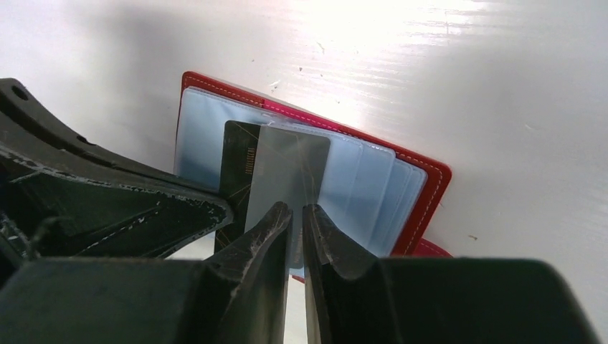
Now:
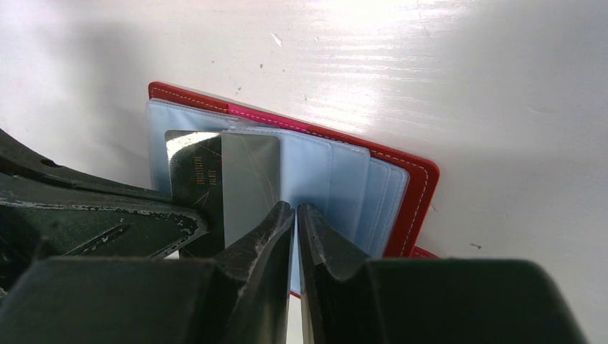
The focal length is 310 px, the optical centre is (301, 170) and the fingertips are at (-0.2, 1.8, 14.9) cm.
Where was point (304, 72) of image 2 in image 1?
[340, 79]
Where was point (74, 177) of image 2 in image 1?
[110, 156]
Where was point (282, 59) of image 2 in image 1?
[321, 66]
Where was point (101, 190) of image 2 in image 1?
[140, 173]
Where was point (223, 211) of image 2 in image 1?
[248, 204]
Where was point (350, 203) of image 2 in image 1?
[372, 198]
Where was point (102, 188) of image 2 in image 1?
[139, 171]
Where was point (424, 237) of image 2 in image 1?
[430, 230]
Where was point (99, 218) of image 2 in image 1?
[139, 199]
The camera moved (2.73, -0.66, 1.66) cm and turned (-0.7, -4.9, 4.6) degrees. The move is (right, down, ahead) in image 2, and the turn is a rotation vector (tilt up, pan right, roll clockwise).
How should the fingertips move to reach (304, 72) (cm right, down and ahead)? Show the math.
Same point in image 1: (340, 79)
Lens distortion: small
Corrected for the turn = (340, 79) rotated by (0.7, 4.9, -4.6) degrees = (360, 70)
Disparity in x = 360 − 304 = 56 px
Pixels from centre = 360 − 301 = 59 px
Depth = (focal length × move right − pixels from centre × move ahead) / disparity = (310 × 2.73 − 59 × 1.66) / 56 = (846.3 − 97.94) / 56 = 748.36 / 56 = 13.4 cm
Right of the camera = (x − centre x) × depth / focal length = (304 − 301) × 13.4 / 310 = 0.1 cm
Down from the camera = (y − centre y) × depth / focal length = (72 − 170) × 13.4 / 310 = -4.2 cm
From the fingertips = (right, down, depth) − fingertips = (0.1, -4.2, 13.4) − (-0.2, 1.8, 14.9) = (0.3, -6.0, -1.5) cm
Between the fingers? no
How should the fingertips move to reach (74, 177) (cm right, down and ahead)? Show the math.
Same point in image 1: (110, 156)
Lens distortion: small
Corrected for the turn = (110, 156) rotated by (0.7, 4.9, -4.6) degrees = (144, 167)
Disparity in x = 144 − 74 = 70 px
Pixels from centre = 144 − 301 = -157 px
Depth = (focal length × move right − pixels from centre × move ahead) / disparity = (310 × 2.73 − (-157) × 1.66) / 70 = (846.3 − (-260.62)) / 70 = 1106.92 / 70 = 15.8 cm
Right of the camera ≈ -11.7 cm
Down from the camera ≈ 0.3 cm
From the fingertips = (right, down, depth) − fingertips = (-11.7, 0.3, 15.8) − (-0.2, 1.8, 14.9) = (-11.5, -1.5, 0.9) cm
Between the fingers? no
